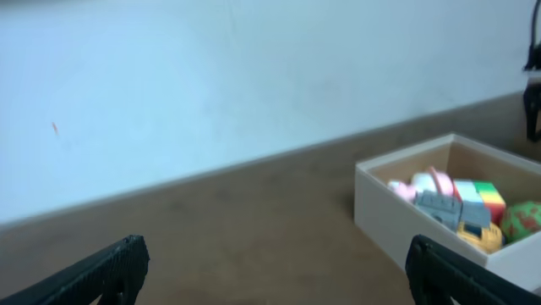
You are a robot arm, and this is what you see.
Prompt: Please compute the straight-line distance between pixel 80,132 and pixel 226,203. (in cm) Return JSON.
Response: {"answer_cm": 29.9}

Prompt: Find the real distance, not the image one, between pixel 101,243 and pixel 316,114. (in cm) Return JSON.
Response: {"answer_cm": 49.3}

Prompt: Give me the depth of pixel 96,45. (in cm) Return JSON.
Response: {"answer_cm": 45.5}

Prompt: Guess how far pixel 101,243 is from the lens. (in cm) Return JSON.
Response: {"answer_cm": 45.8}

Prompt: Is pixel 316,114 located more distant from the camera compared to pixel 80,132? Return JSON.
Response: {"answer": true}

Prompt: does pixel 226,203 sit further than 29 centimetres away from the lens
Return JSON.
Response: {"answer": true}

